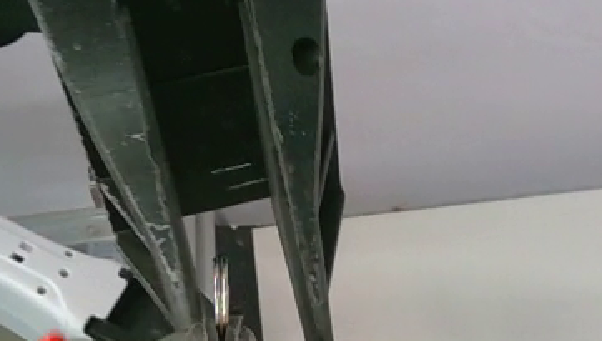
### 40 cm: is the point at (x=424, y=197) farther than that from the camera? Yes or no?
Yes.

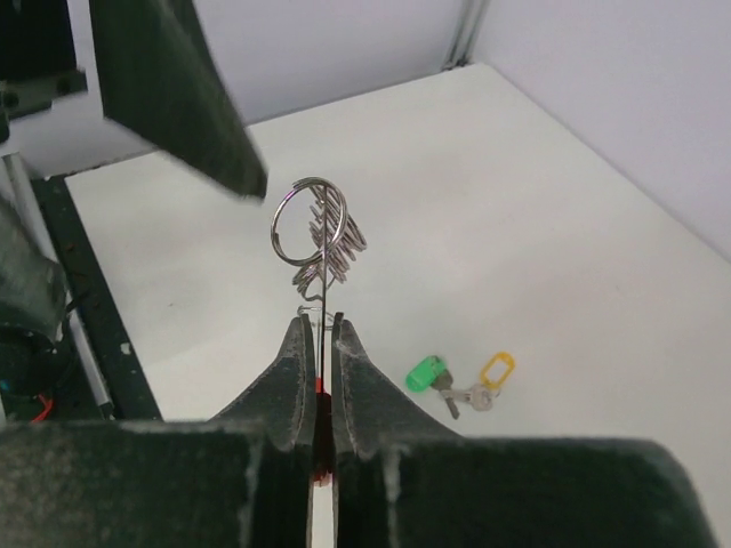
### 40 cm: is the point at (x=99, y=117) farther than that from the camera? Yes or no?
Yes.

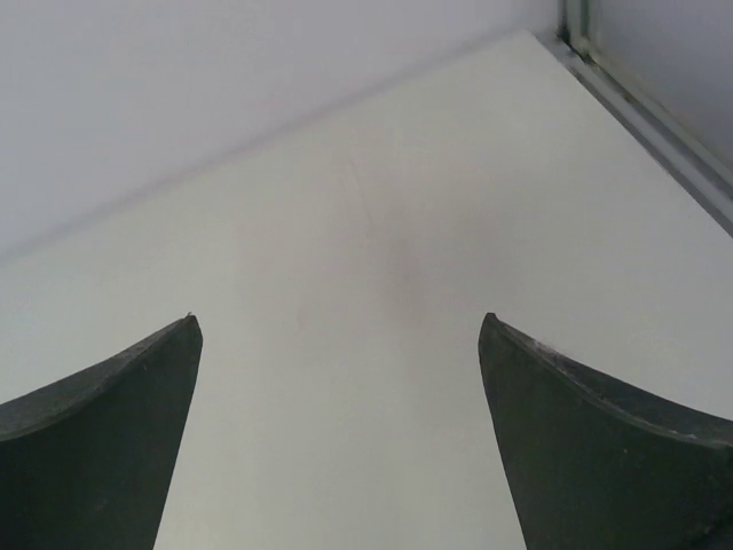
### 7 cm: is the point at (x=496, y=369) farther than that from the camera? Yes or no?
Yes.

